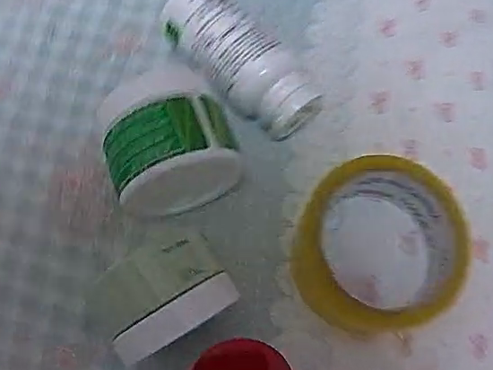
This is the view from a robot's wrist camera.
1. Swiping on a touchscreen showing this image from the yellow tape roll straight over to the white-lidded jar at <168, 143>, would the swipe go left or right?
Left
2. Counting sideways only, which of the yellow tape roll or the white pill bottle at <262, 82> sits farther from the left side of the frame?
The yellow tape roll
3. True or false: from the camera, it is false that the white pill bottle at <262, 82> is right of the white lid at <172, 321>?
False
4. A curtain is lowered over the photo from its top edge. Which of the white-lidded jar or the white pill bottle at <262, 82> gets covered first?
The white pill bottle
